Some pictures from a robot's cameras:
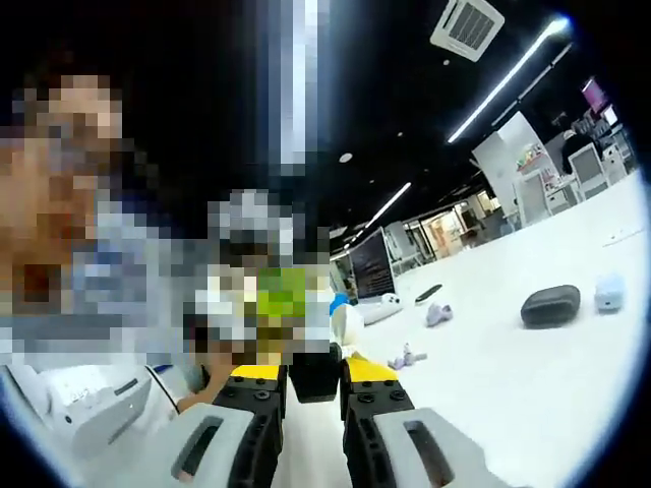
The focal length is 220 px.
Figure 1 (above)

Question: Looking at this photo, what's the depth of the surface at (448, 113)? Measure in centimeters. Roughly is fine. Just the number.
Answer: 237

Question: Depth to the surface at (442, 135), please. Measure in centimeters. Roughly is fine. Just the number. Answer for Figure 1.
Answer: 293

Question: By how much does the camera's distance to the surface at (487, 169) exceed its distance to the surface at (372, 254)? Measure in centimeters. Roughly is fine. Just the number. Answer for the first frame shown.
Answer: 269

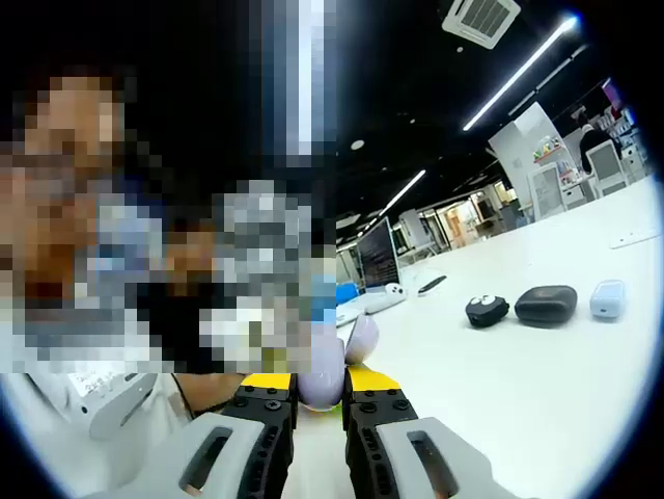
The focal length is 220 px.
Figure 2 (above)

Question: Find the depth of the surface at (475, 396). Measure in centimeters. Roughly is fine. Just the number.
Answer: 12

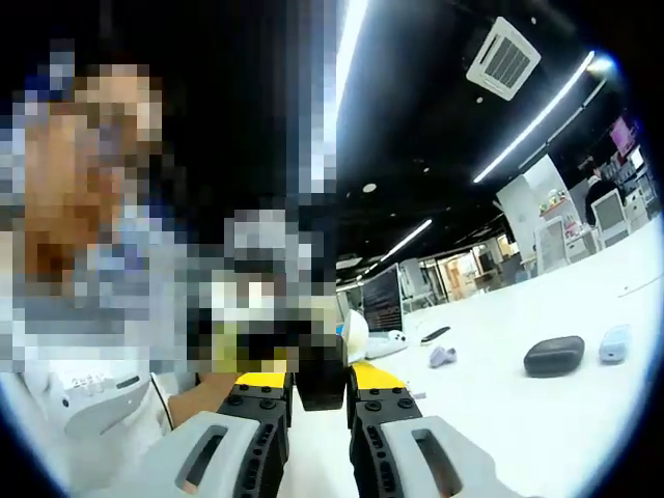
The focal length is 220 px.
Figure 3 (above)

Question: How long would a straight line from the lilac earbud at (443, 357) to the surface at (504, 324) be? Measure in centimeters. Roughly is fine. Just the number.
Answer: 22

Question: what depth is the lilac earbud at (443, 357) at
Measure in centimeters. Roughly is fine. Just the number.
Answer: 34

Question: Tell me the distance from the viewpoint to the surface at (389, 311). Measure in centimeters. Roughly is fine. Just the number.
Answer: 73

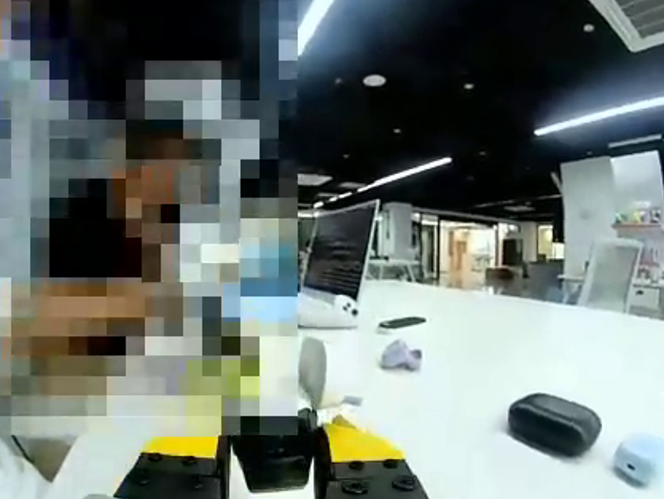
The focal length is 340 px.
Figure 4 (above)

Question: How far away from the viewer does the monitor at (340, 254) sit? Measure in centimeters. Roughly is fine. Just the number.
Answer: 85

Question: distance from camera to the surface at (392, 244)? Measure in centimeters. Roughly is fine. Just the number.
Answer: 523

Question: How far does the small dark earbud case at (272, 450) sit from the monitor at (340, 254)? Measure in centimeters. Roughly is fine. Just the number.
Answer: 76

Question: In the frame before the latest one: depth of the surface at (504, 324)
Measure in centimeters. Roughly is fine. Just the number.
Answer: 38

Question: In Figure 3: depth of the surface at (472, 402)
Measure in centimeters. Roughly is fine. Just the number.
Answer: 17

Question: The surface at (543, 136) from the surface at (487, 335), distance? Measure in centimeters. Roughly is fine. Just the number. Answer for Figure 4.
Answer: 426

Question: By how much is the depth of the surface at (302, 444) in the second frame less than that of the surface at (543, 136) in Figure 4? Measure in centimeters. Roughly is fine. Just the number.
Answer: 344

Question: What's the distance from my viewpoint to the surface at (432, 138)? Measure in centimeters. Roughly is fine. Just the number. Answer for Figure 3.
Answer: 224

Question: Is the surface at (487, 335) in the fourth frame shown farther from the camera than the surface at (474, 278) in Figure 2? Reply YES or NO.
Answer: YES.

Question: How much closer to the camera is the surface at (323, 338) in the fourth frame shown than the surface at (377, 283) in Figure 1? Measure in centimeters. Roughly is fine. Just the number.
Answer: 19

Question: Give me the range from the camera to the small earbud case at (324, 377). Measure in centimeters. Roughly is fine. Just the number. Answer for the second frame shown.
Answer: 9

